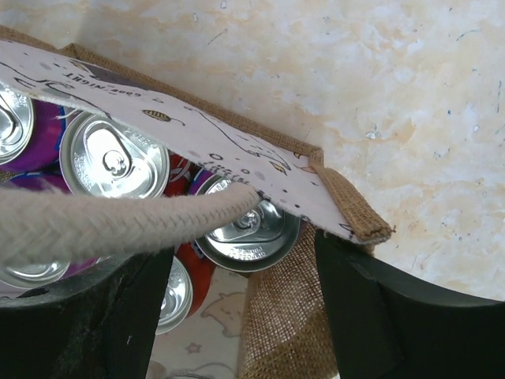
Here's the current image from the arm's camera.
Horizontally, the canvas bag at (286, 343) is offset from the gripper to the right.
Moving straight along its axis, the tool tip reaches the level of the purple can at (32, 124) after 3.6cm.
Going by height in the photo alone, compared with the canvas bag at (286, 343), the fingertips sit higher.
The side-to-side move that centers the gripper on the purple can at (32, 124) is 9.9cm to the left.
